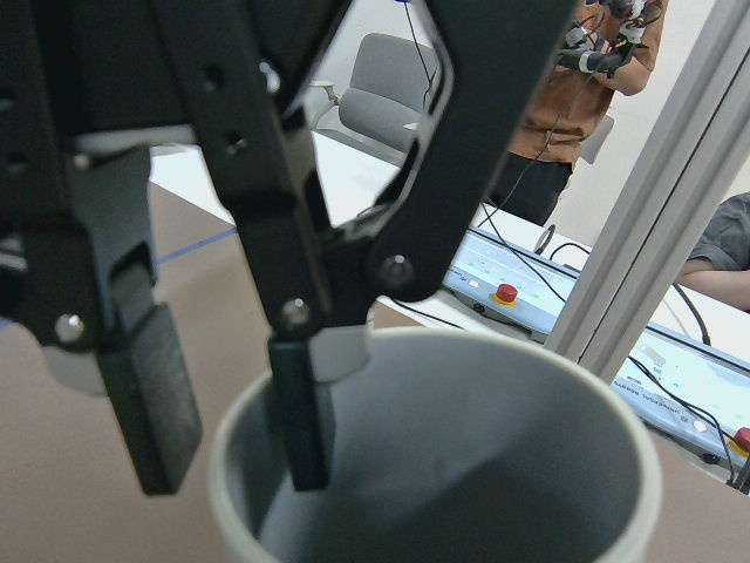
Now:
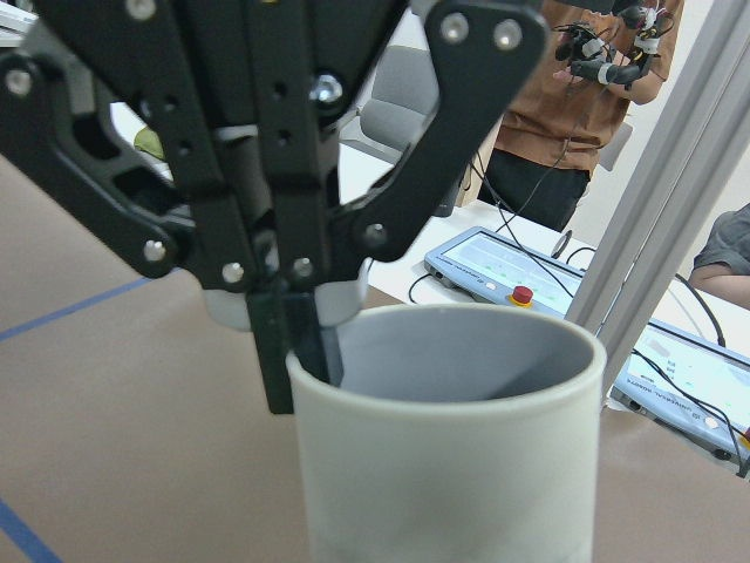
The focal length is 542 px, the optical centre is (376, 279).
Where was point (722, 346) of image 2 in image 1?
[707, 344]
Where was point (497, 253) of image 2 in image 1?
[480, 250]
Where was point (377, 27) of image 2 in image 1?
moved
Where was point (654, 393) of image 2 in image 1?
[641, 395]
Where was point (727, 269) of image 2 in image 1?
[708, 264]
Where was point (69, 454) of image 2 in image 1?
[11, 488]
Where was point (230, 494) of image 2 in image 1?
[193, 529]
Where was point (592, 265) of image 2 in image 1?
[585, 270]
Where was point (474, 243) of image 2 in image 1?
hidden
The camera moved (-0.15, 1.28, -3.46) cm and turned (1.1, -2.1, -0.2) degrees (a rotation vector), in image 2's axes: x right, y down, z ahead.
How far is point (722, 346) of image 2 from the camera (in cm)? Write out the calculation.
Match in image 1: (707, 344)
Lens distortion: small
Corrected for the turn = (707, 344) rotated by (-1.1, 2.1, 0.2) degrees = (736, 357)
Shift in x = 736 - 722 = 14 px
Pixels from centre = 736 - 376 = 360 px
Depth = (focal length × move right - pixels from centre × move ahead) / shift = (542 × (-0.15) - 360 × (-3.46)) / 14 = (-81.3 - (-1245.6)) / 14 = 1164.3 / 14 = 83.2 cm
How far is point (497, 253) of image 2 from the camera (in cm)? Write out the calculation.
Match in image 1: (480, 250)
Lens distortion: small
Corrected for the turn = (480, 250) rotated by (-1.1, 2.1, 0.2) degrees = (501, 261)
Shift in y = 261 - 253 = 8 px, too small to triangulate
Estimated depth ≈ 95.6 cm
